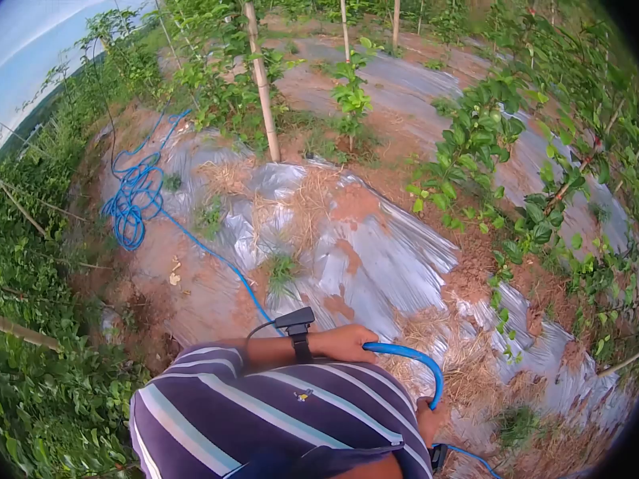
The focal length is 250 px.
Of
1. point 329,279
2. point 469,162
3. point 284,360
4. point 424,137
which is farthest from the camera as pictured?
point 424,137

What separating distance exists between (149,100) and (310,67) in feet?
8.887

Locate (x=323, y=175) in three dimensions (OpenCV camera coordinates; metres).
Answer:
(0.032, -0.417, 1.571)

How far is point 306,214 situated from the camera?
5.049ft

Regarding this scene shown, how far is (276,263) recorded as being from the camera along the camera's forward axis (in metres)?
1.450

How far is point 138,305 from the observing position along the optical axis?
1.452 meters

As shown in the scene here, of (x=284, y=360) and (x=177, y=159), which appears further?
(x=177, y=159)

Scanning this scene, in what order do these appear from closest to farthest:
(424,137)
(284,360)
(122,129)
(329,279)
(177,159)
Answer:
1. (284,360)
2. (329,279)
3. (424,137)
4. (177,159)
5. (122,129)

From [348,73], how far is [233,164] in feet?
3.893

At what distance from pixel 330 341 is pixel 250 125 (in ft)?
6.205

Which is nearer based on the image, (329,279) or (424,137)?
(329,279)

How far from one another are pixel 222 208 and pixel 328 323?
1.064 m

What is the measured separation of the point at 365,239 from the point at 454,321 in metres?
0.720

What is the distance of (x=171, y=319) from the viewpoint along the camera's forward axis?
143.0 centimetres

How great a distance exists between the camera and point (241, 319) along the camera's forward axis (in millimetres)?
1406

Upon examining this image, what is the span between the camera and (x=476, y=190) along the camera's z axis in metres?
1.422

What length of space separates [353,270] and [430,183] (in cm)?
64.3

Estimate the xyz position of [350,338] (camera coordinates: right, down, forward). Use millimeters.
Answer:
(57, 178, 420)

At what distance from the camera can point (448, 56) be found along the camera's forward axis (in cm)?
195.0

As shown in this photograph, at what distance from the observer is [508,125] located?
744mm

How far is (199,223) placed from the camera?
1640mm

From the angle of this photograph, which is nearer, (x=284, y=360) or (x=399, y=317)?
(x=284, y=360)

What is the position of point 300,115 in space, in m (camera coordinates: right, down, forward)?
(-0.145, -1.026, 1.850)
